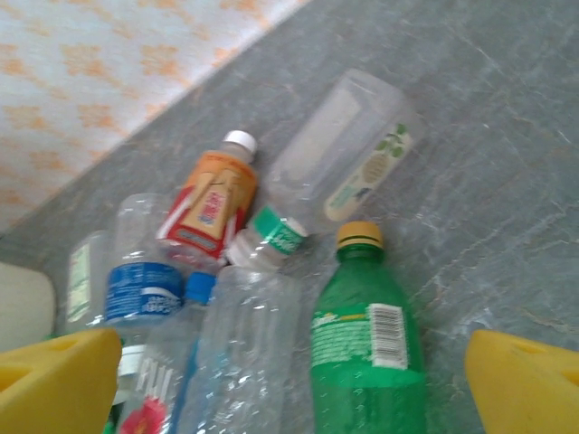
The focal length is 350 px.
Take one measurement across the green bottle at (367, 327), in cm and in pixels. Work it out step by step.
Real size ≈ 5.6 cm
Opposite edges: (311, 327), (417, 327)
Size in the image = 417 − 311 = 106 px
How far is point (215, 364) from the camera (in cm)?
21.7
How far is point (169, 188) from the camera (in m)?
0.416
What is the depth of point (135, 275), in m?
0.297
